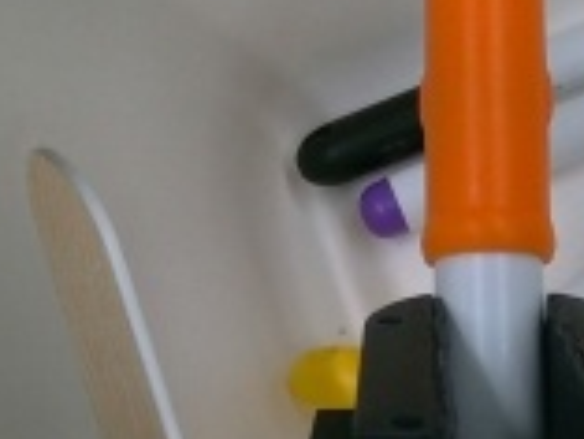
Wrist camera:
camera to the black-capped marker at pixel <355, 143> longer than camera to the point at <13, 336>? (yes/no)
Answer: yes
As seen in the photo, which lies farther from the camera: the orange-capped marker at pixel <489, 98> or the point at <91, 228>?
Answer: the point at <91, 228>
Give the depth of the point at <225, 411> relative to the camera. Use cm.
Answer: 14.8 cm
distance camera the point at <388, 373>
Use cm.
Answer: 8.2 cm
